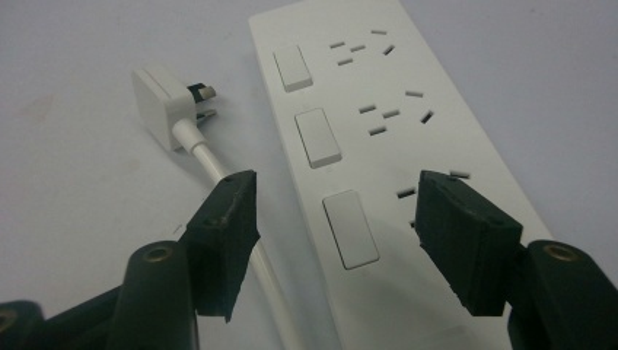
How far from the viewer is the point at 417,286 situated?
111 millimetres

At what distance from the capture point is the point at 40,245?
15.9cm

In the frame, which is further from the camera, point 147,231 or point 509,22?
point 509,22

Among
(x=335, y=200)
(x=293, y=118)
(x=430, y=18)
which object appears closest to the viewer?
(x=335, y=200)

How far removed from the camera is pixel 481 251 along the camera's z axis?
0.068m

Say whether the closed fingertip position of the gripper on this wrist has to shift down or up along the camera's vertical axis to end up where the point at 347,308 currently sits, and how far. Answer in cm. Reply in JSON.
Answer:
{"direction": "down", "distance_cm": 4.0}

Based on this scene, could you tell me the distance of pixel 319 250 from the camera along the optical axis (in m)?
0.120

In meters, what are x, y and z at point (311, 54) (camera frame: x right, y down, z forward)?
(0.001, -0.063, 0.166)

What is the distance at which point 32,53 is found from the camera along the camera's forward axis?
22.6 cm

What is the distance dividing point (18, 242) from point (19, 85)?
118mm

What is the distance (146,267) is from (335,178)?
8.4 centimetres

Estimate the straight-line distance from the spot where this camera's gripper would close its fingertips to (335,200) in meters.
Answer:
0.016

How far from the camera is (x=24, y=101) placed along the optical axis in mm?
205

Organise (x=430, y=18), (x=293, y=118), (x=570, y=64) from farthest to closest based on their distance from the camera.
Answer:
1. (x=430, y=18)
2. (x=570, y=64)
3. (x=293, y=118)

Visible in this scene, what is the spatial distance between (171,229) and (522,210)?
0.154 m

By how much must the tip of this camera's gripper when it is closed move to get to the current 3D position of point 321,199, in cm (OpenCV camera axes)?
(-0.4, 0.3, 1.7)

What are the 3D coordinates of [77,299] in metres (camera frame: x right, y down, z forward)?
(-0.106, 0.058, 0.145)

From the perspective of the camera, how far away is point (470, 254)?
0.235 feet

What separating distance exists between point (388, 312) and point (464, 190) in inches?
2.06

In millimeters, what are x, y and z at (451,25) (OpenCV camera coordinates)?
(89, -93, 197)

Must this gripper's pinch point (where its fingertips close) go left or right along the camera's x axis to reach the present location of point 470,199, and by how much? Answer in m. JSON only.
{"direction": "right", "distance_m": 0.031}

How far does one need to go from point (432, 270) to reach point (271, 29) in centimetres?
14.8

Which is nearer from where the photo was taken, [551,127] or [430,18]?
[551,127]

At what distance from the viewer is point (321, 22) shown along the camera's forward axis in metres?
0.175

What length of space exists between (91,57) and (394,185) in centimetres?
22.3

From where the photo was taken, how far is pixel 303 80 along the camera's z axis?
155mm

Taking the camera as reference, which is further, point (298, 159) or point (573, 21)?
point (573, 21)
